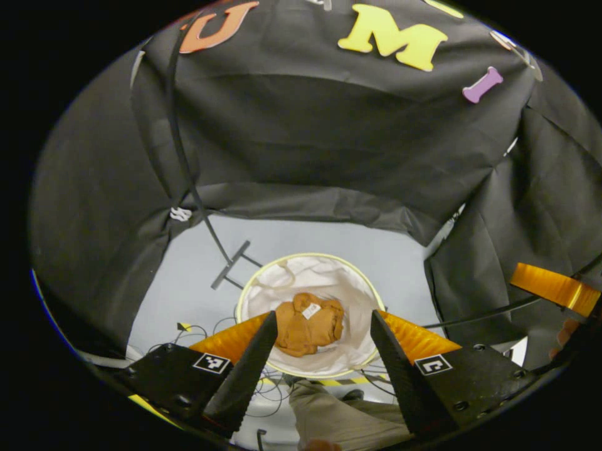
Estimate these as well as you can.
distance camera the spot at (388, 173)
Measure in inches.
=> 29.1 in
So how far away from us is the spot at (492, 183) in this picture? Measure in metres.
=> 0.566 m
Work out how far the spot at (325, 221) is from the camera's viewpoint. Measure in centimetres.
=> 105.5 cm
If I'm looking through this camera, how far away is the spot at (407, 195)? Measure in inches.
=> 32.0 in
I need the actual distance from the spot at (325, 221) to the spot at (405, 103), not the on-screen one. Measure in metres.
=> 0.754 m
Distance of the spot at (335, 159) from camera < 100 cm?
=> Yes
